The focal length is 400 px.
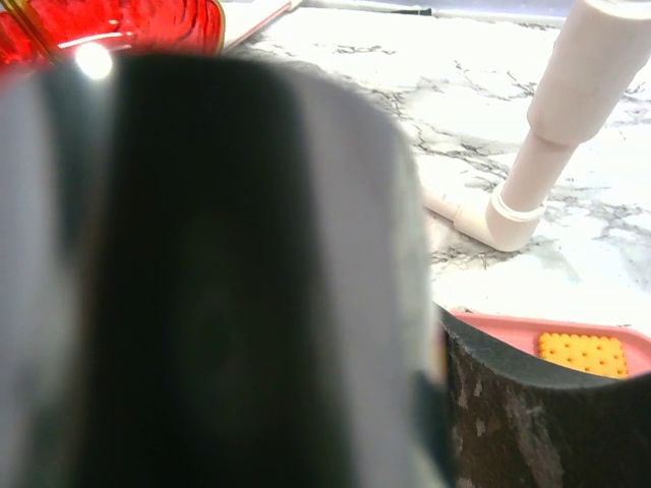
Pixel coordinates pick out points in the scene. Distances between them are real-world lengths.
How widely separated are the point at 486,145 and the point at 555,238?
102mm

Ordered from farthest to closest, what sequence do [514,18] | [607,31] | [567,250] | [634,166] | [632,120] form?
[514,18]
[632,120]
[634,166]
[567,250]
[607,31]

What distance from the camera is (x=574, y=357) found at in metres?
0.23

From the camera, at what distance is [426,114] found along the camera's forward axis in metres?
0.37

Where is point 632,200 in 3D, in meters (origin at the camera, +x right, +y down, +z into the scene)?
(0.230, -0.035, 0.298)

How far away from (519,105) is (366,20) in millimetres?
215

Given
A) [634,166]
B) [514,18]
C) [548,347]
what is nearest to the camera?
[548,347]

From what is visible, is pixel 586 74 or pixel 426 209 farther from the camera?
pixel 426 209

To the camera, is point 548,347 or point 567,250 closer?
point 548,347

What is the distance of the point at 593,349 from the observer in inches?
9.24

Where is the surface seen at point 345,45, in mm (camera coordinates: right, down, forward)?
(19, -226, 444)

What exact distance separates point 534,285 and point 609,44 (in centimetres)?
16.6

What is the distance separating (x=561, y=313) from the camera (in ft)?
0.85

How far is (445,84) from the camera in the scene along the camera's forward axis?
39.1 centimetres

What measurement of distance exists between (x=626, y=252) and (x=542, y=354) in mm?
108

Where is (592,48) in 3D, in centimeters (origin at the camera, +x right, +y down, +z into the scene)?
(10.1, -7.6, 15.1)

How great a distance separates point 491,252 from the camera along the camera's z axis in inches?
11.37

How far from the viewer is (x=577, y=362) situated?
233 millimetres

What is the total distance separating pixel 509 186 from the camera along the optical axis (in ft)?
0.79

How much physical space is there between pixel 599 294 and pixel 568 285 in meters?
0.02

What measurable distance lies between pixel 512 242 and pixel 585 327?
0.222ft

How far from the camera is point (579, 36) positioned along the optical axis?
6.02 inches

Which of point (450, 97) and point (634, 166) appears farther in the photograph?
point (450, 97)
